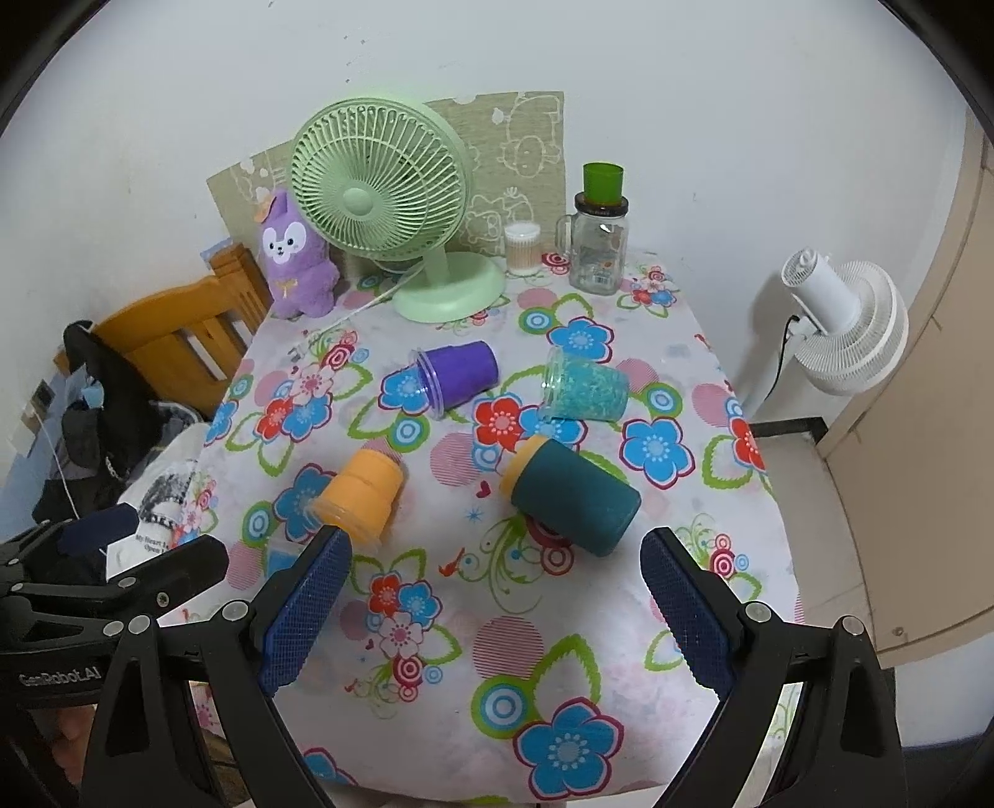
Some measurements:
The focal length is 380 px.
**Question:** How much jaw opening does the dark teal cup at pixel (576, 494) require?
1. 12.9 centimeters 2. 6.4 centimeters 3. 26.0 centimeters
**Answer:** 2

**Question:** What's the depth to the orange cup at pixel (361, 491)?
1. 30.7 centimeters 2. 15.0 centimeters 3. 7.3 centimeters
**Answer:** 1

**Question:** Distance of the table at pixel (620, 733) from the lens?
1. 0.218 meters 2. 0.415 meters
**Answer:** 1

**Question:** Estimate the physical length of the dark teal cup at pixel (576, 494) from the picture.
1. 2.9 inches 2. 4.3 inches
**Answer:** 2

